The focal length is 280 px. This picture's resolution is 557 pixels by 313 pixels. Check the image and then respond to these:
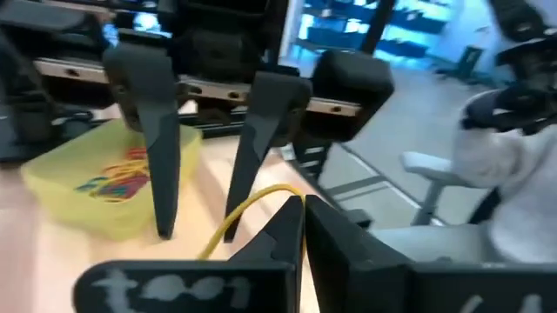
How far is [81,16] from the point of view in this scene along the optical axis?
0.13 metres

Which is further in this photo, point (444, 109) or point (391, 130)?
point (444, 109)

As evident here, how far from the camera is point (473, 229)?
28.32 inches

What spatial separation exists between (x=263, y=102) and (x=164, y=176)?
57mm

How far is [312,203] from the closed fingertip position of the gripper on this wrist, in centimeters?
1.3

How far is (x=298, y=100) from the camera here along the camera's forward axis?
14.4cm

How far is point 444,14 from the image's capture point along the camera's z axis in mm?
3720

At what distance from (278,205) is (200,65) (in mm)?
305

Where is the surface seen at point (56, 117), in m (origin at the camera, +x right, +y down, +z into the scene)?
(-0.333, -0.063, 0.414)

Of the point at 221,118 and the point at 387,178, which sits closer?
the point at 221,118

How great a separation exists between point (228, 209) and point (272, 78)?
0.213 feet

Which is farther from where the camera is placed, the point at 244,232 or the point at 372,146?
the point at 372,146

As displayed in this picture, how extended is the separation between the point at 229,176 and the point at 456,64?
4.58m

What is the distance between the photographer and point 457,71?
4.08m

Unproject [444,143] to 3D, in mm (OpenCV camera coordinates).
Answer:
(1580, -162, 2700)

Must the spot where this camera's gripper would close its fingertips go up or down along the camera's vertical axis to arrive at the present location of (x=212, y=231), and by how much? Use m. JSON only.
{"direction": "down", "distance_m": 0.073}

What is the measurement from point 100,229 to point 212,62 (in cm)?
27.3

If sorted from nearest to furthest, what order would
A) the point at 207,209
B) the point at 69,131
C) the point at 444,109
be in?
the point at 207,209
the point at 69,131
the point at 444,109

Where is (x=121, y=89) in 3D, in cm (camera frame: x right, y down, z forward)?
(-7.6, -3.4, 13.5)

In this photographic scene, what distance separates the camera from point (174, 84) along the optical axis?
0.13 metres

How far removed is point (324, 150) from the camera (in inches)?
29.85

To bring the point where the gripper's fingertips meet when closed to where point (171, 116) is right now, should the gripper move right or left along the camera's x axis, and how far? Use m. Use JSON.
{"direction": "left", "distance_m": 0.060}

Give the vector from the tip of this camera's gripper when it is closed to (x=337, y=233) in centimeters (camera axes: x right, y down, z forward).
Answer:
(0.5, 0.0, -3.6)

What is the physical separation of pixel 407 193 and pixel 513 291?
2003 millimetres

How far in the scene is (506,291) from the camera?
0.04m

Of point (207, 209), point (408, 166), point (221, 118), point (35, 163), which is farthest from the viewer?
point (408, 166)

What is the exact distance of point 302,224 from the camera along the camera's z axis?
82 mm
